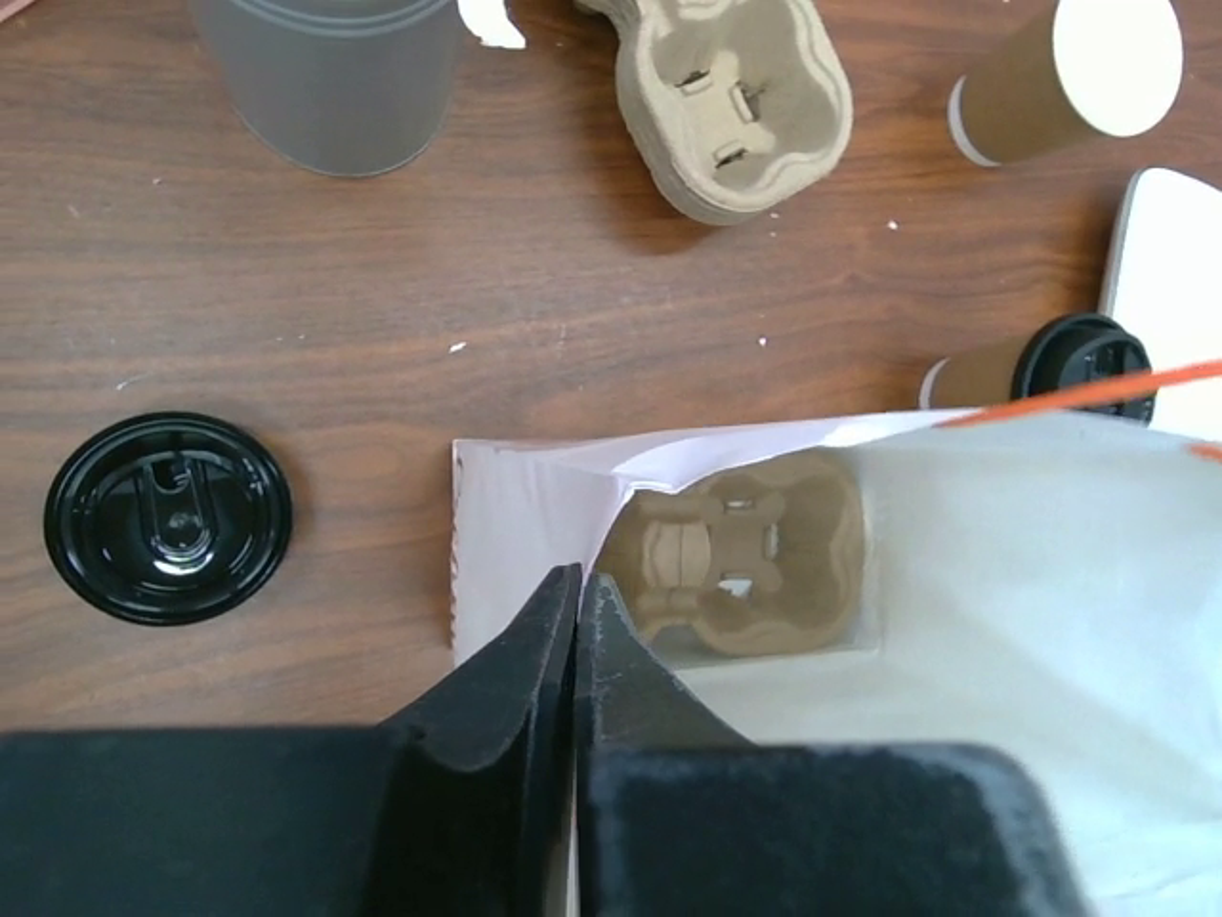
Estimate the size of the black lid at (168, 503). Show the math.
Actual size ≈ 8.8 cm
Edge pixels: (168, 413), (168, 623)
Apparent size = 623 − 413 = 210 px
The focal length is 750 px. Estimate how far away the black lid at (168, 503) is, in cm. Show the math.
Depth = focal length × actual size ÷ apparent size = 750 × 8.8 ÷ 210 = 31.4 cm
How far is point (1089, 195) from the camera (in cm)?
50.8
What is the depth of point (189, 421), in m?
0.315
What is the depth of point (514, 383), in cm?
38.7
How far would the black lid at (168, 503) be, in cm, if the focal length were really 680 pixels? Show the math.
Depth = focal length × actual size ÷ apparent size = 680 × 8.8 ÷ 210 = 28.5 cm
